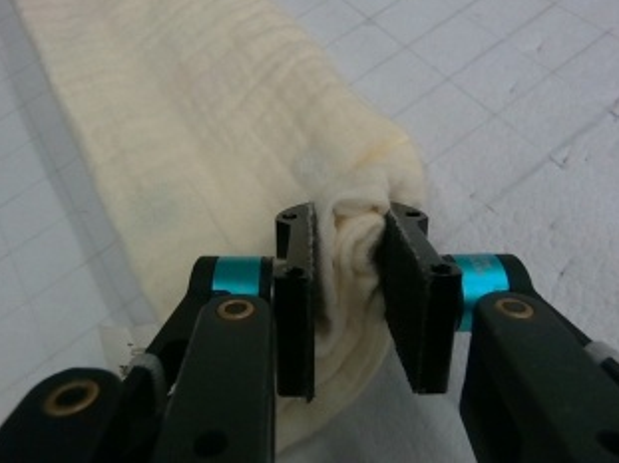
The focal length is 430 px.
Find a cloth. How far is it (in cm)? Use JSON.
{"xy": [188, 114], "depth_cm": 14.0}
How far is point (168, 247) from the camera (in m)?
0.110
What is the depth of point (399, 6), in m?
0.153
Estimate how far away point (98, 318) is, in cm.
11.8
